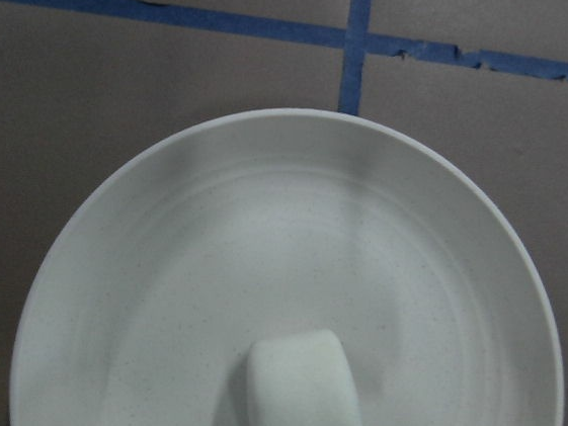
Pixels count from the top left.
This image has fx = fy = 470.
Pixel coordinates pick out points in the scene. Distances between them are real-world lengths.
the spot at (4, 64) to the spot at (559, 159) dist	10.2 in.
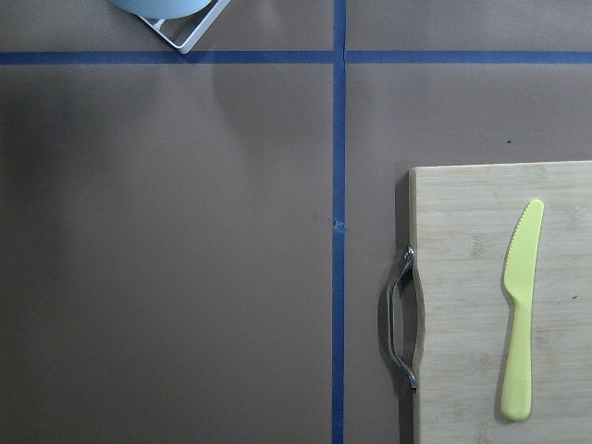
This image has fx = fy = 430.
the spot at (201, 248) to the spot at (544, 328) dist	11.1 in.
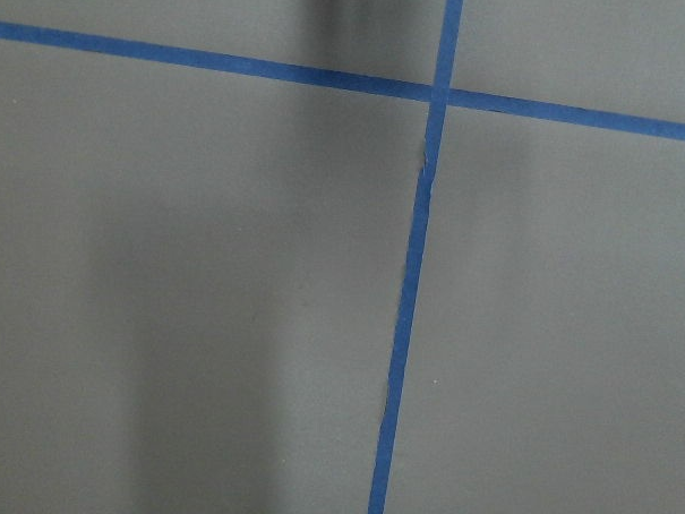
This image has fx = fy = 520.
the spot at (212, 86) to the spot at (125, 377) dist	7.4 in.
